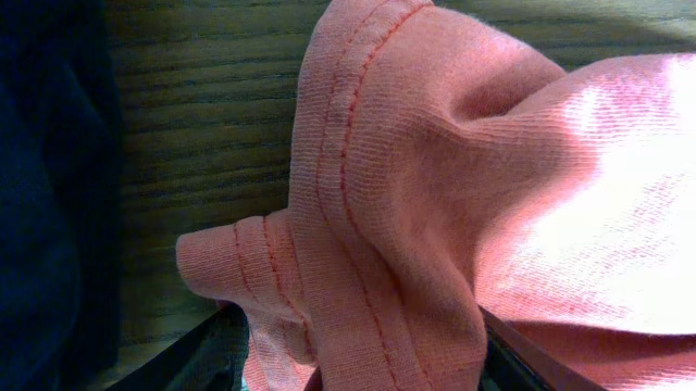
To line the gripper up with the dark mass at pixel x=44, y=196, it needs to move 2 inches to the left.
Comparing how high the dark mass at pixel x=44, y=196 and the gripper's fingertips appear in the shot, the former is higher.
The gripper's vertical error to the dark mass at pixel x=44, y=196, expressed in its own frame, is 2 inches up.
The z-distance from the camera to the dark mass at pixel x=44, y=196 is 2 inches.
